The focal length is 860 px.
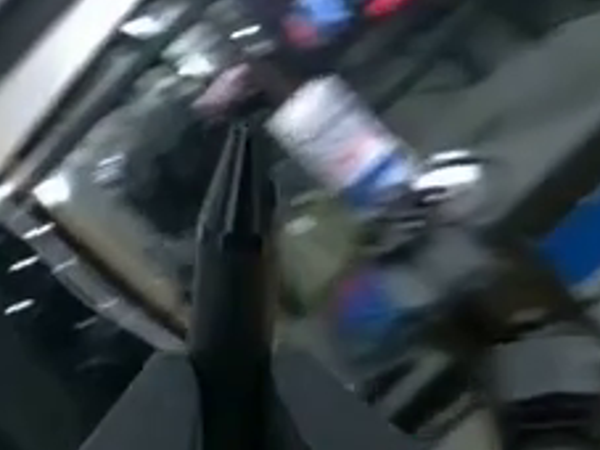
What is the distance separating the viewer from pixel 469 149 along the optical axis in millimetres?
1253

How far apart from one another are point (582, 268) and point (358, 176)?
2147 mm

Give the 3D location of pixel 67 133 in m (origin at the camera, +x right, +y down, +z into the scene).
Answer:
(-1.044, -0.412, 3.732)

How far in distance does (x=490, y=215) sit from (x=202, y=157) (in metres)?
2.90

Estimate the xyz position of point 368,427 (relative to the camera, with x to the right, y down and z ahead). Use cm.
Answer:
(0.6, 1.9, 8.2)

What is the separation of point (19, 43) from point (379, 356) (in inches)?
118.85

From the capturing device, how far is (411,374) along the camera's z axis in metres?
1.03

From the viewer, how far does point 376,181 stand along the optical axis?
1.31 meters

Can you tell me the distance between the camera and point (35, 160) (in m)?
3.72

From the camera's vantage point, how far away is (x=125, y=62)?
3.73 metres

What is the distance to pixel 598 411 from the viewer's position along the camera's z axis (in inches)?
18.80

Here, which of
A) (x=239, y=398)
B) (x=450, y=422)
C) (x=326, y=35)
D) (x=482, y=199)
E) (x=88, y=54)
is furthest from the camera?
(x=88, y=54)

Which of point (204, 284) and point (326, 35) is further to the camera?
point (326, 35)

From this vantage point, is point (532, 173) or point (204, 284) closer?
point (204, 284)

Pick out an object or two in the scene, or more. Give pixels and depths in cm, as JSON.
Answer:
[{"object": "black pen", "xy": [220, 329], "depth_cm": 9.4}]

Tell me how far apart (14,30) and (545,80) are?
2955 millimetres

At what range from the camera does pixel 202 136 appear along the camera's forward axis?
3802 mm

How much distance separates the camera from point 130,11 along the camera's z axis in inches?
146.00
